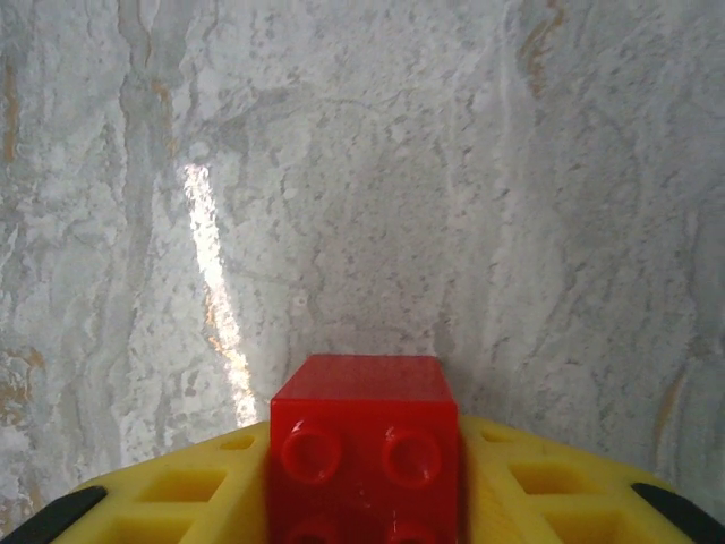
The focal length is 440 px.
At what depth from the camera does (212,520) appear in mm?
56

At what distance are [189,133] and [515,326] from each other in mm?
96

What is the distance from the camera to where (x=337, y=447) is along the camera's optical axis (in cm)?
7.4

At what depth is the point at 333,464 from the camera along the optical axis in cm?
7.4

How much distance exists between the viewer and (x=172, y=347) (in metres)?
0.115

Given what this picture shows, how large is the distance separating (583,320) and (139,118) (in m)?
0.124

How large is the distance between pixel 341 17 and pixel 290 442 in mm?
100

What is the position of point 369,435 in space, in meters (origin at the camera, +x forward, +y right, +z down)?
(0.075, 0.001, 0.028)

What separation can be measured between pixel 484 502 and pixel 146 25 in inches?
5.26

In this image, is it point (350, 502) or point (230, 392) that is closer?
point (350, 502)

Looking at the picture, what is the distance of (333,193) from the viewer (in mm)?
112

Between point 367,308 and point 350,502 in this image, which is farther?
point 367,308

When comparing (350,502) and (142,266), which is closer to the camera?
(350,502)

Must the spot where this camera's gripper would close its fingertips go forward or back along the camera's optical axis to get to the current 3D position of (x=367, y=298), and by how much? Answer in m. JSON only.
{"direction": "forward", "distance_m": 0.018}

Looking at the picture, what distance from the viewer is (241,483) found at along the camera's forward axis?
0.065 m

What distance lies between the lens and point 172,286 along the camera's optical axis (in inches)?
4.53

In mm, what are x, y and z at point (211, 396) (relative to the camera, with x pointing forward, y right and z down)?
(115, -40, 32)

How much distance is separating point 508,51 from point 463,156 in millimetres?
28

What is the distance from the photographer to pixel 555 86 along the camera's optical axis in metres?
0.107

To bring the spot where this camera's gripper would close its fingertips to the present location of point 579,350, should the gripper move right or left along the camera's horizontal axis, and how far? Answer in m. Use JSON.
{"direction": "right", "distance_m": 0.052}

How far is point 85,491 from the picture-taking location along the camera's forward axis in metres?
0.063

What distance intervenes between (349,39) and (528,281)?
7.5 centimetres

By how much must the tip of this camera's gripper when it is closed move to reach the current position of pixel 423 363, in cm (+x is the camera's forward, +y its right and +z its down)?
(0.9, 1.3, -1.4)

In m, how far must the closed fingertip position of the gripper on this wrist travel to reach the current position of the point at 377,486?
0.018

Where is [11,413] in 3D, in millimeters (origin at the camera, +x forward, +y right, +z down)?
(119, -96, 38)
